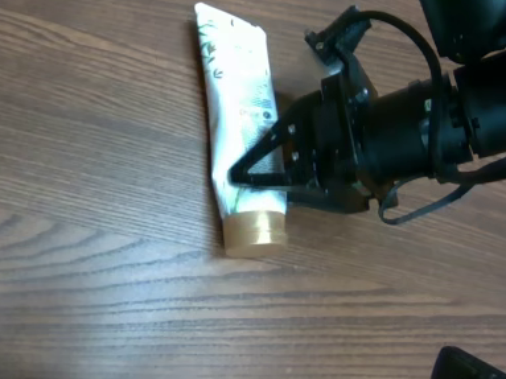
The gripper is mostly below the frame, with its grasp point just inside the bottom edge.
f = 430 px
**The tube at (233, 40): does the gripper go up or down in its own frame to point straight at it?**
It's up in the gripper's frame.

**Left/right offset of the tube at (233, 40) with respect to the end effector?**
About 1.1 in right, I think.

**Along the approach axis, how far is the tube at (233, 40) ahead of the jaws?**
12.4 in forward.

